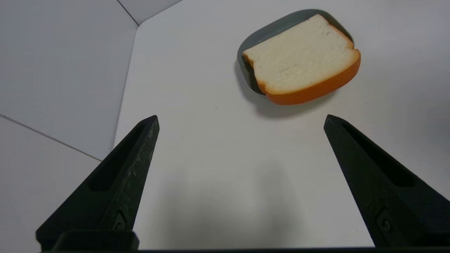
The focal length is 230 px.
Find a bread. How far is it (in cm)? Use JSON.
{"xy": [305, 62], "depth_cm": 24.1}
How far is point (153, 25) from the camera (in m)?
0.549
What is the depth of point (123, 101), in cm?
44.1
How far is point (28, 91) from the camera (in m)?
0.286
